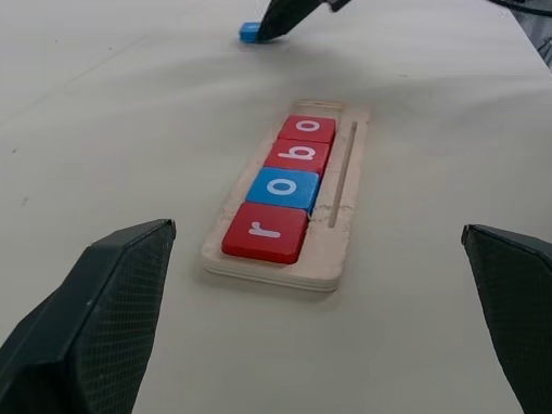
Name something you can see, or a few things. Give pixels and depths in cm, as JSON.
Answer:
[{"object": "tray", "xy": [344, 180], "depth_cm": 22.4}]

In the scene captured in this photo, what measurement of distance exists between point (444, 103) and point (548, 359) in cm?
27.1

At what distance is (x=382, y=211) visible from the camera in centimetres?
21.5

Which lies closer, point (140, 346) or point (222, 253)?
point (140, 346)

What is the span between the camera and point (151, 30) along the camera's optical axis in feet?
1.548

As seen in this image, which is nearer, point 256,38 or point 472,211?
point 472,211

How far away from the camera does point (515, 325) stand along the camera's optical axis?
0.261 ft

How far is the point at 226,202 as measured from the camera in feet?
0.717

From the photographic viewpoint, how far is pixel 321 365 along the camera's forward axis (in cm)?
14.3

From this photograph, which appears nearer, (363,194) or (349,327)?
(349,327)

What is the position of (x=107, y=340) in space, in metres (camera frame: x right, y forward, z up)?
(-0.026, 0.067, -0.021)

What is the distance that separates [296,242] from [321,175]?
0.055 metres

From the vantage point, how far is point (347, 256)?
19.1cm

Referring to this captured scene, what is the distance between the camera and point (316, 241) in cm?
18.6

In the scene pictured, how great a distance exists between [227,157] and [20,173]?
116 mm

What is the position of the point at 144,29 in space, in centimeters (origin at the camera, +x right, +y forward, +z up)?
(-14.3, 47.3, 19.5)

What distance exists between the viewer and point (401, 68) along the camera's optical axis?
360 mm

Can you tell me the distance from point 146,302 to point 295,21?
1.158 ft
